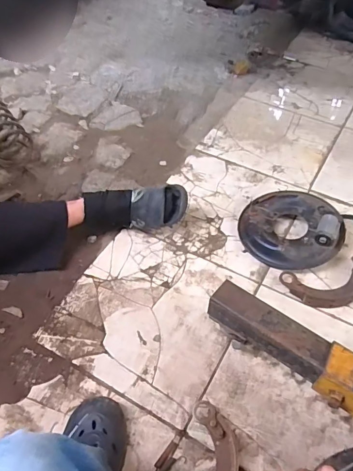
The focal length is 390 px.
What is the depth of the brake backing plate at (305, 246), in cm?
106.5
